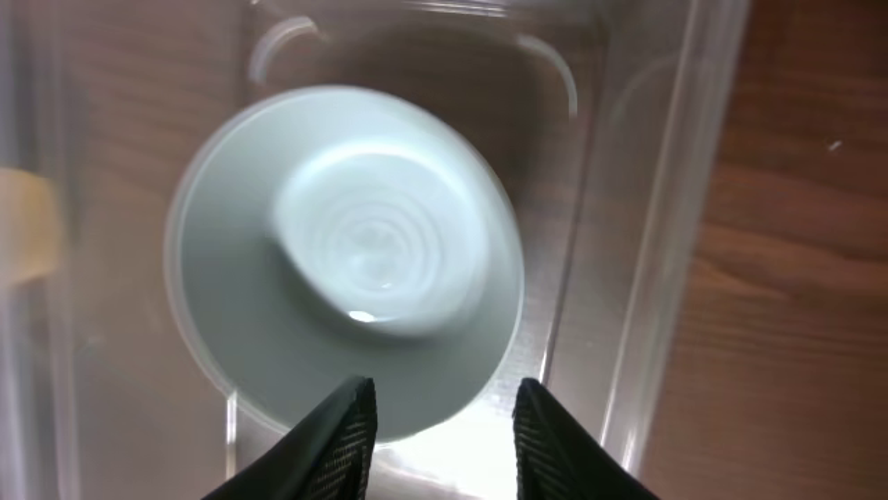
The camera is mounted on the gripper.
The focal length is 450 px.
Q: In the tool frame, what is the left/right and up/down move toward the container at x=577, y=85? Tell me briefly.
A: Move 5.5 centimeters right and 5.6 centimeters up.
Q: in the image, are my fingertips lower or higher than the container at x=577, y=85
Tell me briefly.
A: In the image, the fingertips appear lower than the container at x=577, y=85.
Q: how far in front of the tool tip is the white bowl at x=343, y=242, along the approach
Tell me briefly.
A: Approx. 10.1 centimeters.
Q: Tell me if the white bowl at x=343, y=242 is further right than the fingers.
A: no
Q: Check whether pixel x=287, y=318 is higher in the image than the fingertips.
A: Yes.
